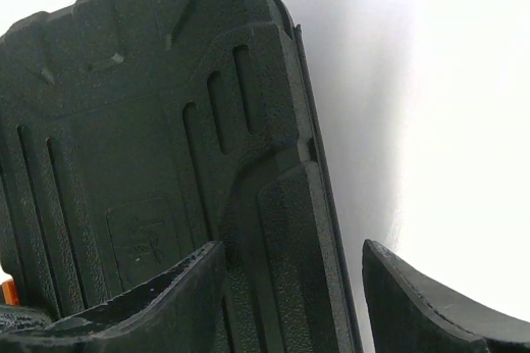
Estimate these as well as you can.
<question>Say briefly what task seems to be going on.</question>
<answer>Reaching for or handling a plastic case</answer>
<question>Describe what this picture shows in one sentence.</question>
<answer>A black textured plastic case with molded grooves sits against a plain white surface, with two dark gripper fingers at the bottom edge and a bit of orange at the left.</answer>
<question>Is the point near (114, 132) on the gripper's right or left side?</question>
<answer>left</answer>
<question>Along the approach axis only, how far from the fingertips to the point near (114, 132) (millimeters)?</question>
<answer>approx. 41mm</answer>
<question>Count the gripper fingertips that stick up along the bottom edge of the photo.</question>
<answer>There are two gripper fingertips.</answer>
